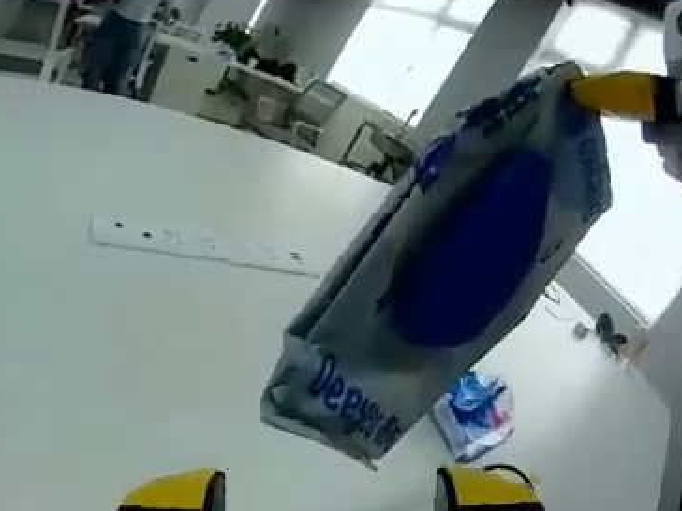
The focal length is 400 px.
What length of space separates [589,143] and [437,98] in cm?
331.6

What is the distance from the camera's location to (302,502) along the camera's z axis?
0.220m

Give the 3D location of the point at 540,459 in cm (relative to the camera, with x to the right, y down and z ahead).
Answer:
(25.2, 24.6, 39.6)

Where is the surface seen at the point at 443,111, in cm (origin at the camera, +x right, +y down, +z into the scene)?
(84.9, -122.0, 307.5)

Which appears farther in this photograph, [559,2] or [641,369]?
[559,2]

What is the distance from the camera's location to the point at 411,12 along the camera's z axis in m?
3.585

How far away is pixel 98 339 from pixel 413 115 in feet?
11.019

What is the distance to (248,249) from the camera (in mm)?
465

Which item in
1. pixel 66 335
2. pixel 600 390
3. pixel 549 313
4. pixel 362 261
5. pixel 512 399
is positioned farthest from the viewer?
pixel 549 313

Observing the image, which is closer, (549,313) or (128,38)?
(549,313)

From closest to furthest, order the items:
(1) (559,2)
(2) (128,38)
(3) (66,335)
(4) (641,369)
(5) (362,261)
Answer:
(5) (362,261), (3) (66,335), (4) (641,369), (2) (128,38), (1) (559,2)

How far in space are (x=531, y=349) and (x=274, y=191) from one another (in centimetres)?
57.9

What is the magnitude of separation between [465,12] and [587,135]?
3801mm

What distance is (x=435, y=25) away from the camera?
3323mm

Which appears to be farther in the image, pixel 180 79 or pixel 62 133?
pixel 180 79

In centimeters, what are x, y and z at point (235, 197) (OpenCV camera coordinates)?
(-16.0, -9.0, 58.2)

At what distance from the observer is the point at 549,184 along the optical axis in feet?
0.556

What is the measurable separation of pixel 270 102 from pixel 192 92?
676mm

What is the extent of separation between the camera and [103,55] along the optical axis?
203.9cm

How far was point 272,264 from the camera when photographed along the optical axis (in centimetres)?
46.5

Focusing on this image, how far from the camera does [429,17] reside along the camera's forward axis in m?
3.381

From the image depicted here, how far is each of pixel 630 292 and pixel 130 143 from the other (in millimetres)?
2435

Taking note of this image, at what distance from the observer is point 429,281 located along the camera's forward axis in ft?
0.493
